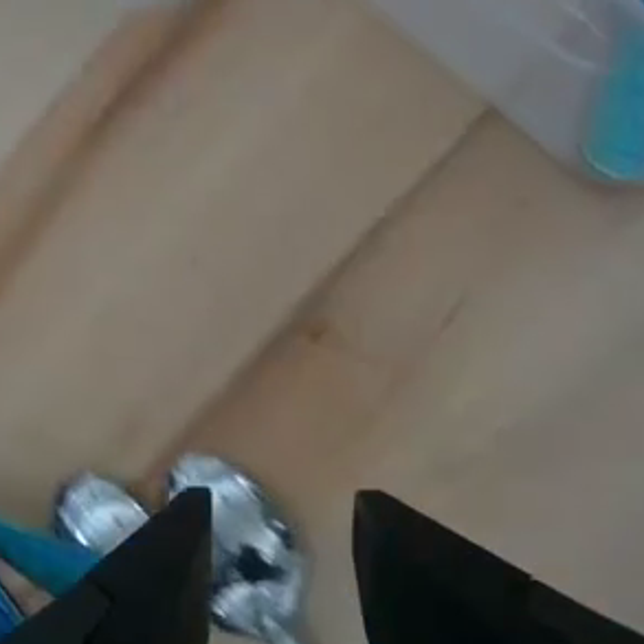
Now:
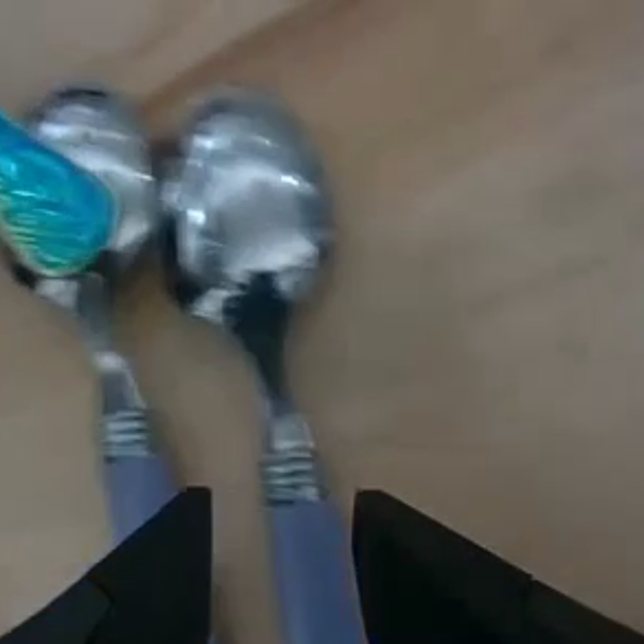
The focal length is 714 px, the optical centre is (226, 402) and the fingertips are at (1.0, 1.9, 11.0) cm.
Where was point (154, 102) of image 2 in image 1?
[146, 479]
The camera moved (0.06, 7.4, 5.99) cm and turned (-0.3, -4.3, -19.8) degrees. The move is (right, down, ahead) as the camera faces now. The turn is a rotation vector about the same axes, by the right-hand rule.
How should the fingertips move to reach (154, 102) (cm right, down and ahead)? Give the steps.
Same point in image 1: (146, 479)
Lens distortion: small
With the camera's turn undone = (146, 479) rotated by (0.3, 4.3, 19.8) degrees = (178, 452)
Parallax in y = 452 - 102 = 350 px
Pixels from centre = 452 - 402 = 50 px
Depth = (focal length × move down - pixels from centre × move ahead) / parallax = (714 × 7.4 - 50 × 5.99) / 350 = (5283.6 - 299.5) / 350 = 4984.1 / 350 = 14.2 cm
Right of the camera = (x - centre x) × depth / focal length = (154 - 226) × 14.2 / 714 = -1.4 cm
Down from the camera = (y - centre y) × depth / focal length = (102 - 402) × 14.2 / 714 = -6.0 cm
From the fingertips = (right, down, depth) - fingertips = (-1.4, -6.0, 14.2) - (1.0, 1.9, 11.0) = (-2.4, -7.9, 3.2) cm
Between the fingers? no
